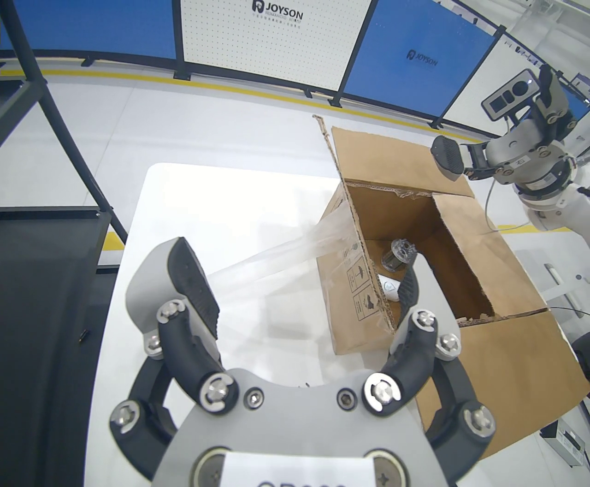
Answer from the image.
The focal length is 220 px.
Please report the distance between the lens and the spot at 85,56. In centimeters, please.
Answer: Around 159.6 centimeters.
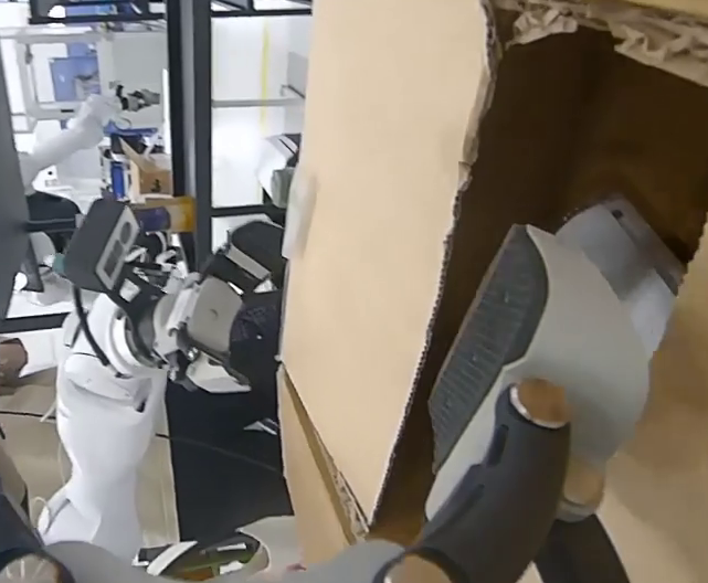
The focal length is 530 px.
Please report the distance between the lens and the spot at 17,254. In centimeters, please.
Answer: Around 78.7 centimeters.
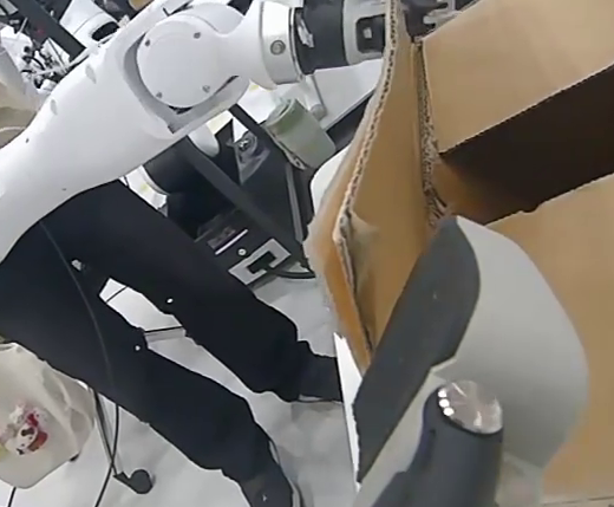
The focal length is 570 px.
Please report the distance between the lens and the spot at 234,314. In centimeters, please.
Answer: Around 109.2 centimeters.
